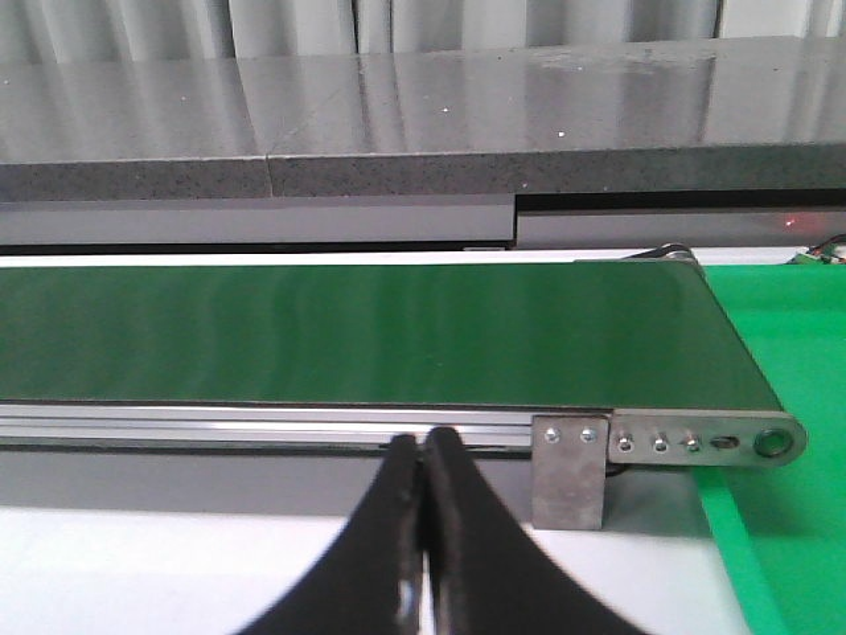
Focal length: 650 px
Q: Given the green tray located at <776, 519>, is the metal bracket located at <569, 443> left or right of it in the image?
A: left
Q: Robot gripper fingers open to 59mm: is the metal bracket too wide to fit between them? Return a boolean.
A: false
